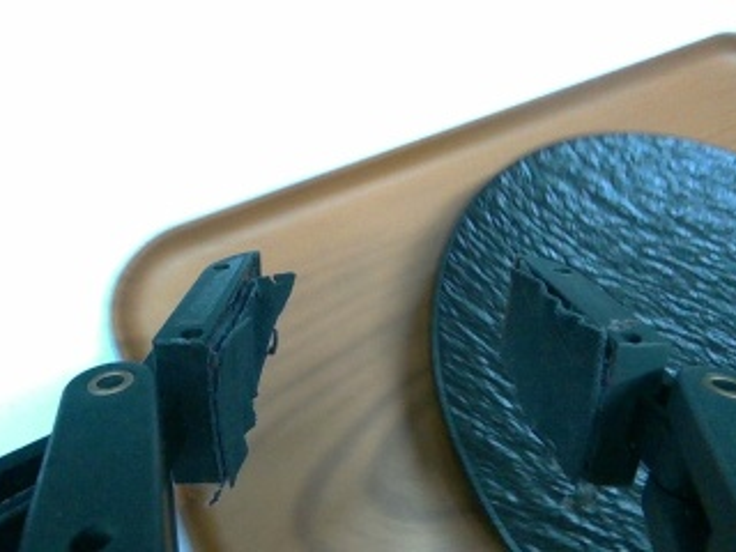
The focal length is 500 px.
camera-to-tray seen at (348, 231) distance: 20.6 centimeters
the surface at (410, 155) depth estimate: 22.3 centimeters
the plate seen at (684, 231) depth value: 22.2 centimeters
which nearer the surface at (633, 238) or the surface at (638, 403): the surface at (638, 403)
